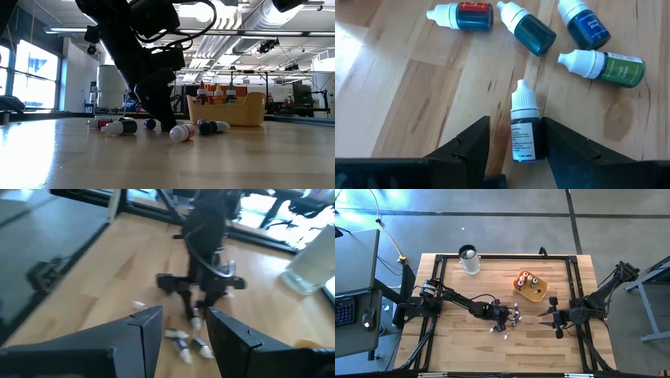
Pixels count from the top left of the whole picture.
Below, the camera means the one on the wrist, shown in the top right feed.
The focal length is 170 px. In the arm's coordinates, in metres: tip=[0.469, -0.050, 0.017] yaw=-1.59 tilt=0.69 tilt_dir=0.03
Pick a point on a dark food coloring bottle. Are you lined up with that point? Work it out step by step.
Dark food coloring bottle: pixel (524, 131)
Going straight down, the gripper lands at: (519, 125)
Error right in the image: about 0.002 m
Error up in the image: about -0.005 m
Image right, in the arm's axes = (cos(yaw), sin(yaw)) = (cos(-1.59), sin(-1.59)) = (-0.019, -1.000)
Image up, in the arm's axes = (-sin(yaw), cos(yaw)) = (1.000, -0.019)
Move = error right * image right + error up * image up = 0.002 * (-0.019, -1.000) + (-0.005) * (1.000, -0.019) = (-0.005, -0.002) m
Target = tip + move = (0.469, -0.050) + (-0.005, -0.002) = (0.464, -0.052) m
Length of the move = sqrt((-0.005)^2 + (-0.002)^2) = 0.005 m
Lined up (within 0.02 m)? 0.005 < 0.02, so yes
